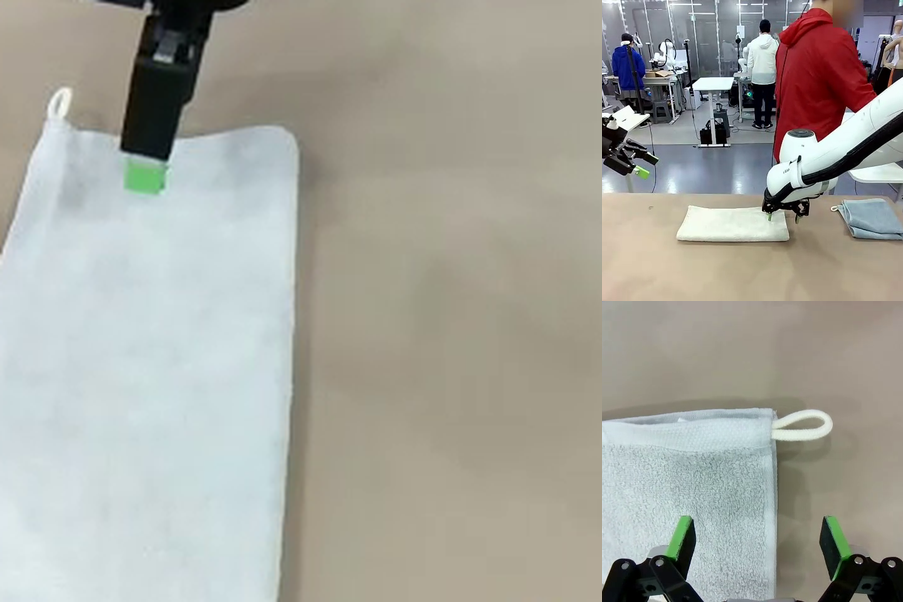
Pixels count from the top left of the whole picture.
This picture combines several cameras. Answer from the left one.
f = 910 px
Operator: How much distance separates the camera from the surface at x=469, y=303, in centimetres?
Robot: 52 cm
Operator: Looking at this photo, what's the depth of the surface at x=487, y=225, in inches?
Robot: 22 in
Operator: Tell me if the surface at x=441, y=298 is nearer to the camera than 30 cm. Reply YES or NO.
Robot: NO
